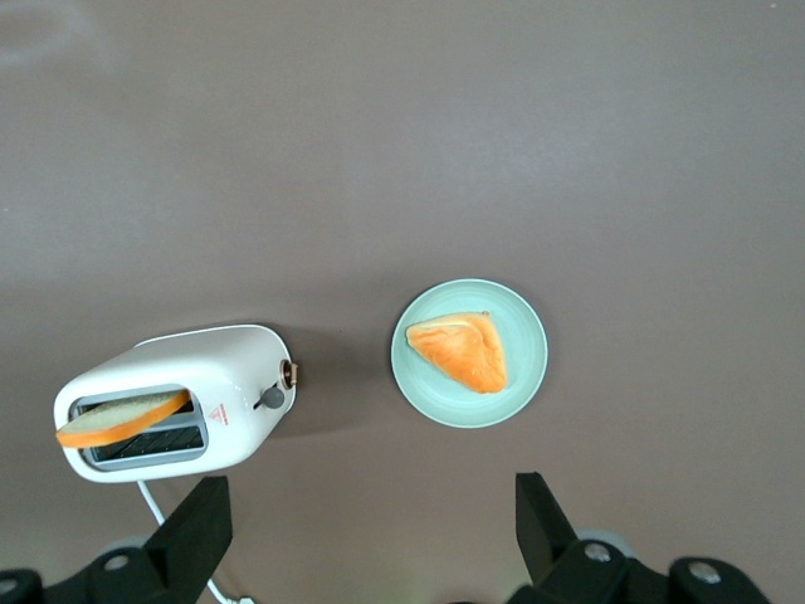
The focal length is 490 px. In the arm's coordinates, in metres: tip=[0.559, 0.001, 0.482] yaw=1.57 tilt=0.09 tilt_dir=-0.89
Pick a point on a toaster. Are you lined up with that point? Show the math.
Toaster: at (235, 370)
Going straight down, the gripper lands at: (429, 274)
Gap right in the image ≈ -0.202 m
Gap up in the image ≈ -0.082 m
Image right, in the arm's axes = (cos(yaw), sin(yaw)) = (cos(1.57), sin(1.57)) = (0.001, 1.000)
Image up, in the arm's axes = (-sin(yaw), cos(yaw)) = (-1.000, 0.001)
Move = gap right * image right + gap up * image up = -0.202 * (0.001, 1.000) + (-0.082) * (-1.000, 0.001) = (0.082, -0.202) m
Goal = tip + move = (0.559, 0.001) + (0.082, -0.202) = (0.641, -0.201) m
Length of the move = sqrt(0.082^2 + (-0.202)^2) = 0.218 m
Lined up (within 0.02 m)? 0.218 >= 0.02, so no
